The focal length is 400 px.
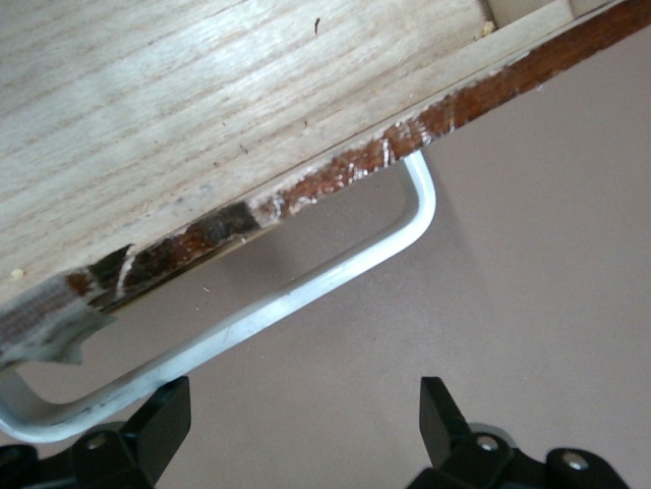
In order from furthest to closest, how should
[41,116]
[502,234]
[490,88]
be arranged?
[502,234] > [41,116] > [490,88]

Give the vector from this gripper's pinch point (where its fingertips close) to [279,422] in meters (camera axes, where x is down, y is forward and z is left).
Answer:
(0.066, 0.128, 0.026)

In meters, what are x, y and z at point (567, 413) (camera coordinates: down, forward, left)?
(0.141, 0.335, -0.204)

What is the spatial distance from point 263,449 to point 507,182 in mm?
275

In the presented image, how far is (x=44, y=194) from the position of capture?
5.92 inches

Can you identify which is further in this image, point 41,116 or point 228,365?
point 228,365

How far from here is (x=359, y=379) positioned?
11.80 inches

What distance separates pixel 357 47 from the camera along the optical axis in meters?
0.16

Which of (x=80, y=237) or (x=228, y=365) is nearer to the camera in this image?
(x=80, y=237)

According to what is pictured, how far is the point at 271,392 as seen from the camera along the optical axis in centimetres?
28.9

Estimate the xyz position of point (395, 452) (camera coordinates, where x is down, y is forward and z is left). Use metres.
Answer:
(0.161, 0.311, -0.053)

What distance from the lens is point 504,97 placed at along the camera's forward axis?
4.49 inches

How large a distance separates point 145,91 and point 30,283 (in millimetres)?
87

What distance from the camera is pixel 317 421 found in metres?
0.30

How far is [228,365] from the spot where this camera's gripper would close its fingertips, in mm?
134

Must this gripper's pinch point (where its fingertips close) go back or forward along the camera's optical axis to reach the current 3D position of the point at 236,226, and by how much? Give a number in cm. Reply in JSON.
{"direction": "back", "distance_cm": 5.4}

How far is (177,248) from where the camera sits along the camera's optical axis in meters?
0.11

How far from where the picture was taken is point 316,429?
0.976ft

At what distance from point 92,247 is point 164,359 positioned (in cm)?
5.2

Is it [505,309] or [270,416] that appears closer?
[270,416]

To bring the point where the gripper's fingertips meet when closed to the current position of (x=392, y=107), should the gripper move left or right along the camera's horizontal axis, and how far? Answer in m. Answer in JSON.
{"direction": "right", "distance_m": 0.031}

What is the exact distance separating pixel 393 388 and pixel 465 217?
143mm

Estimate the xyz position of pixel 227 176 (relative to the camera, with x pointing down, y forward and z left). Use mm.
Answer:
(-22, 121, 31)

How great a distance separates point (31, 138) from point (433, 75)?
0.15 meters

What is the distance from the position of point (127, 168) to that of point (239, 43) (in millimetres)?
67

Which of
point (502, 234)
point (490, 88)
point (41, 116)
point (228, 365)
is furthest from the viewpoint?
point (502, 234)

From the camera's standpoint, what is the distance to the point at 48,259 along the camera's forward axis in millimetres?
153
